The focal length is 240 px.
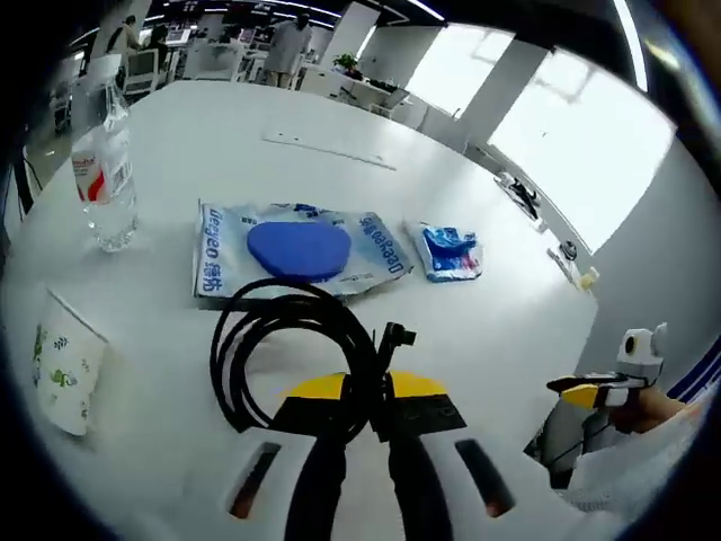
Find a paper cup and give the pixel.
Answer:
(62, 361)

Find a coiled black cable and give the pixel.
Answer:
(240,329)

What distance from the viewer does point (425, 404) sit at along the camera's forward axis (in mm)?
77

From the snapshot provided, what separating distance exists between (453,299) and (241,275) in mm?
251

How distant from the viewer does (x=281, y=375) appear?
6.04 inches

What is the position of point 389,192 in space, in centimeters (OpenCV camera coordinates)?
(3.9, -13.7, 41.3)

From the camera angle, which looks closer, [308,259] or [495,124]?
[308,259]

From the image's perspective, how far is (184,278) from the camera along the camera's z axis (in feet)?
0.518

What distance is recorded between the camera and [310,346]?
0.179 meters

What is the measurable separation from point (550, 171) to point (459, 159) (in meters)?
1.641

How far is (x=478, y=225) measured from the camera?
1.718 ft

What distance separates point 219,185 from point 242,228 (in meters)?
0.097

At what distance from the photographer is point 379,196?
384 millimetres

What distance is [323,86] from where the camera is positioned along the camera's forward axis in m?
2.351

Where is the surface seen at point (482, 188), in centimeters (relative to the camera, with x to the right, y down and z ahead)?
(47.1, -32.6, 85.6)

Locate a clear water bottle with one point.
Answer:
[106,169]

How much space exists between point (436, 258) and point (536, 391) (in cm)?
26.5

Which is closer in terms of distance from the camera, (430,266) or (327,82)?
(430,266)

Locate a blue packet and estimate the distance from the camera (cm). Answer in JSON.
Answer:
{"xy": [451, 250], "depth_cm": 33.9}

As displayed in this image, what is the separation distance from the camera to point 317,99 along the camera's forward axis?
70.8 cm

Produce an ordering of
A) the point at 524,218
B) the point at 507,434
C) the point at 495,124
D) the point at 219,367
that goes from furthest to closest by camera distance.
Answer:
the point at 495,124 > the point at 524,218 > the point at 507,434 > the point at 219,367
